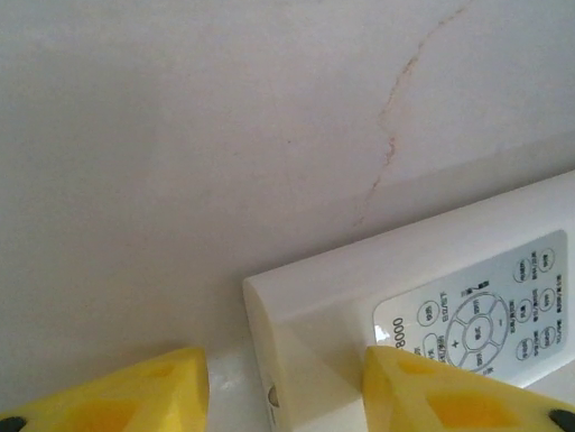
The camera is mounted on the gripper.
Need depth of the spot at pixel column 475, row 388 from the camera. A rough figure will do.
Approximately 7 centimetres
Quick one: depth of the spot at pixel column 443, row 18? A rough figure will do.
Approximately 10 centimetres
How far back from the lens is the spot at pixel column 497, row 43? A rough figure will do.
Approximately 11 centimetres
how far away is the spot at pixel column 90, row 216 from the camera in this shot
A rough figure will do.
Approximately 8 centimetres
